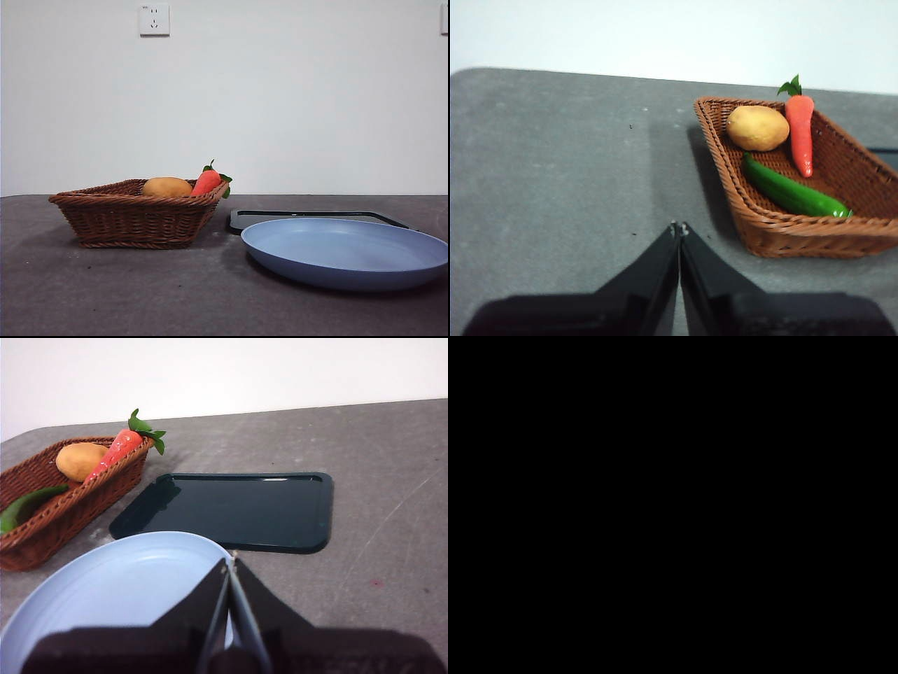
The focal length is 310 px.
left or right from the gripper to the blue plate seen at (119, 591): Left.
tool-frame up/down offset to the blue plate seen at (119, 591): Down 11.2 cm.
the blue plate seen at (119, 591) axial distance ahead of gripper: 14.6 cm.
